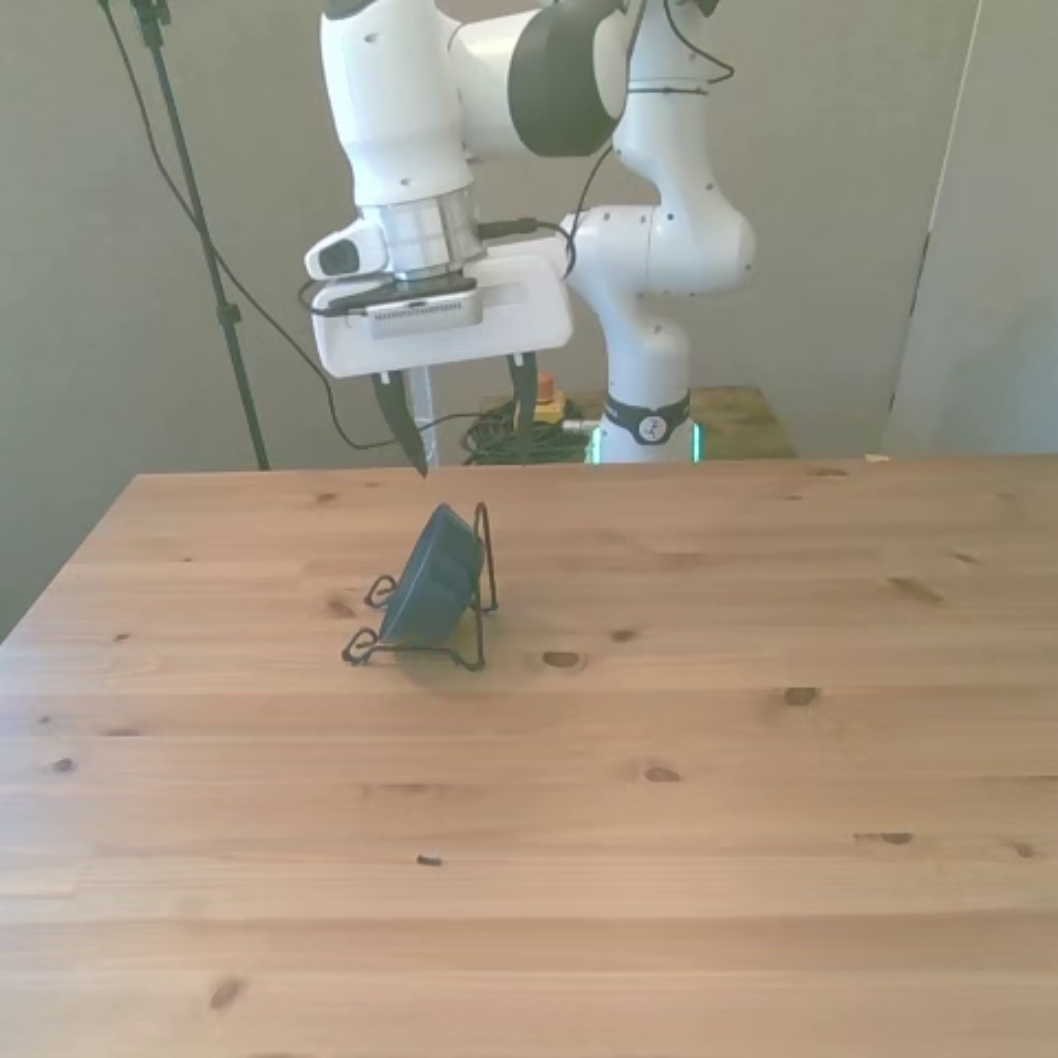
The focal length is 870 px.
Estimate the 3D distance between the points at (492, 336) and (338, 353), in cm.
12.3
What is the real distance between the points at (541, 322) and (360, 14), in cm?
23.1
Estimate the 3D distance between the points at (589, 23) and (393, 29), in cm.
13.2
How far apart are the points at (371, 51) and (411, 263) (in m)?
0.132
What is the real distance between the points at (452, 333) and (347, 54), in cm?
19.8
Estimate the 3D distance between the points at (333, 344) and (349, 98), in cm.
17.9
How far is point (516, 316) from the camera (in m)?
0.650
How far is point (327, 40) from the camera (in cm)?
55.8
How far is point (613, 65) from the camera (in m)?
0.593
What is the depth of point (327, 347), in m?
0.674
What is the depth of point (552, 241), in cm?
63.3
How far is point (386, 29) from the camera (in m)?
0.543
